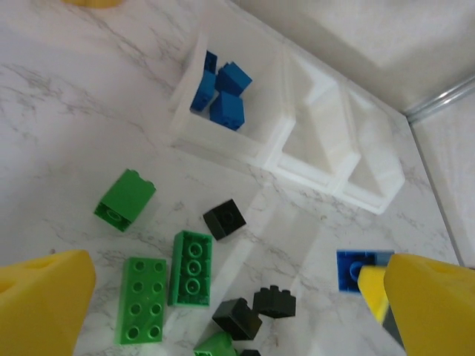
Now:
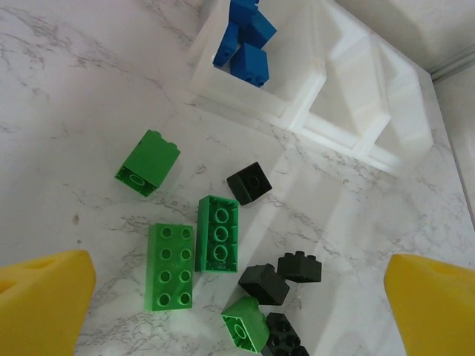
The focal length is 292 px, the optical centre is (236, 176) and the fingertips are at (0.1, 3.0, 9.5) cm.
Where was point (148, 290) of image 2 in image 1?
[119, 323]
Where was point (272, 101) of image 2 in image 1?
[247, 143]
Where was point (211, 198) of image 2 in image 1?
[185, 233]
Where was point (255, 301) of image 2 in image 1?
[228, 336]
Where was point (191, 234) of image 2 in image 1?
[164, 268]
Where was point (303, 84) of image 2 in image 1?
[275, 126]
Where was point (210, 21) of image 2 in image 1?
[188, 72]
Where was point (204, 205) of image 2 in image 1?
[178, 240]
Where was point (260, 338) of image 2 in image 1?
out of view
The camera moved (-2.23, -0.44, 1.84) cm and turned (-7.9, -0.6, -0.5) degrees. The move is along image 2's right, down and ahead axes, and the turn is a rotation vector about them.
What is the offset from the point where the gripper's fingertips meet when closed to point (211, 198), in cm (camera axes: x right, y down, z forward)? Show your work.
Match in image 1: (185, 233)
Lens distortion: small
Without the rotation = (185, 233) rotated by (7.9, 0.6, 0.5) degrees = (189, 192)
Parallax in x = 189 - 211 = -22 px
Pixels from centre = 189 - 236 = -47 px
Depth = (focal length * move right - pixels from centre * move ahead) / parallax = (292 * (-2.23) - (-47) * 1.84) / (-22) = (-651.16 - (-86.48)) / (-22) = -564.68 / (-22) = 25.7 cm
Right of the camera = (x - centre x) * depth / focal length = (211 - 236) * 25.7 / 292 = -2.2 cm
Down from the camera = (y - centre y) * depth / focal length = (198 - 176) * 25.7 / 292 = 1.9 cm
Offset = (right, down, depth) - fingertips = (-2.2, 1.9, 25.7) - (0.1, 3.0, 9.5) = (-2.3, -1.1, 16.2) cm
If I closed now, would that point be between the fingertips? no
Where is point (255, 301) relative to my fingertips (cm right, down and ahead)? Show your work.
Match in image 1: (228, 336)
Lens distortion: small
Without the rotation = (228, 336) rotated by (7.9, 0.6, 0.5) degrees = (230, 287)
Parallax in x = 230 - 255 = -25 px
Pixels from centre = 230 - 236 = -6 px
Depth = (focal length * move right - pixels from centre * move ahead) / parallax = (292 * (-2.23) - (-6) * 1.84) / (-25) = (-651.16 - (-11.04)) / (-25) = -640.12 / (-25) = 25.6 cm
Right of the camera = (x - centre x) * depth / focal length = (255 - 236) * 25.6 / 292 = 1.7 cm
Down from the camera = (y - centre y) * depth / focal length = (301 - 176) * 25.6 / 292 = 11.0 cm
Offset = (right, down, depth) - fingertips = (1.7, 11.0, 25.6) - (0.1, 3.0, 9.5) = (1.6, 8.0, 16.1) cm
If I closed now, would that point be between the fingertips? no
